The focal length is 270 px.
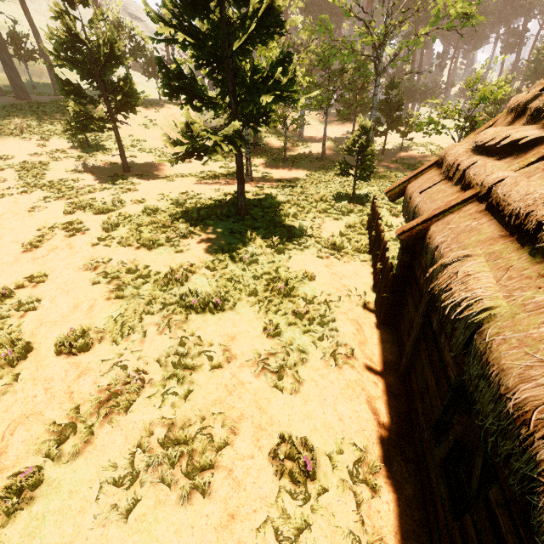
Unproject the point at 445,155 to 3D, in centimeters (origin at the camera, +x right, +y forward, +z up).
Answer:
(306, 479, 206)

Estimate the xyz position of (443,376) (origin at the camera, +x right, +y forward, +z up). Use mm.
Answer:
(2388, 3793, -1452)

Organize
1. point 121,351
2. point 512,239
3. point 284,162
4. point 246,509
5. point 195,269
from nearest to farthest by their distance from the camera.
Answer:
point 512,239, point 246,509, point 121,351, point 195,269, point 284,162

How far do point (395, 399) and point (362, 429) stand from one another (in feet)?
3.88

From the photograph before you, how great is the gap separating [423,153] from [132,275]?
2910 centimetres

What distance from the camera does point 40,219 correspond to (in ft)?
35.3

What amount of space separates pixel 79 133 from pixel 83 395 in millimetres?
16020

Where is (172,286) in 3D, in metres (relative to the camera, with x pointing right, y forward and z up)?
(-2.63, 7.16, -0.37)

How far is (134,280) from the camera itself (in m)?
7.32

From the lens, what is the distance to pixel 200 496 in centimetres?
370

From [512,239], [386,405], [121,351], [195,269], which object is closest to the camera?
[512,239]

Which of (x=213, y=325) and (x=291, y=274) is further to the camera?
(x=291, y=274)

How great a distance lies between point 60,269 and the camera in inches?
314

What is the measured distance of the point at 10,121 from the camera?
19156 millimetres

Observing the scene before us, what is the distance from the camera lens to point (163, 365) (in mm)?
5285

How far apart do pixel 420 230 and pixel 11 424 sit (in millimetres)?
7050

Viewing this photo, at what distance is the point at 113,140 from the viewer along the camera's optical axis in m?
20.7

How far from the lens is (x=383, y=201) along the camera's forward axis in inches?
506

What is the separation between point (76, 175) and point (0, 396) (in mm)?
14817

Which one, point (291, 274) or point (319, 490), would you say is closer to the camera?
point (319, 490)

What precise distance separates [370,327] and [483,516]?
441 cm

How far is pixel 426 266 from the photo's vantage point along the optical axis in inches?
194

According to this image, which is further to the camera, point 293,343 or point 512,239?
point 293,343
